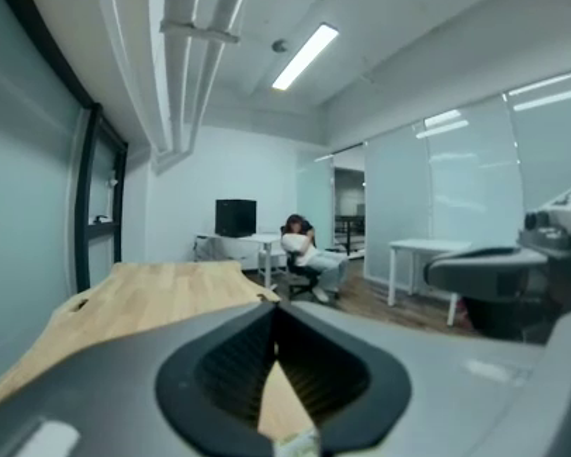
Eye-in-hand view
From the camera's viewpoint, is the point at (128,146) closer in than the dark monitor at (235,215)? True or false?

True.

